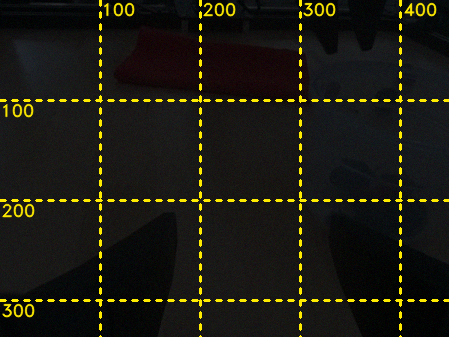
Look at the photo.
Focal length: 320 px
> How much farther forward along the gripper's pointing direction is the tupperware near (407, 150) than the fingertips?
2.0 inches
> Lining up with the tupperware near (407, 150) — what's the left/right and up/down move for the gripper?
Right 2.9 inches, up 0.6 inches
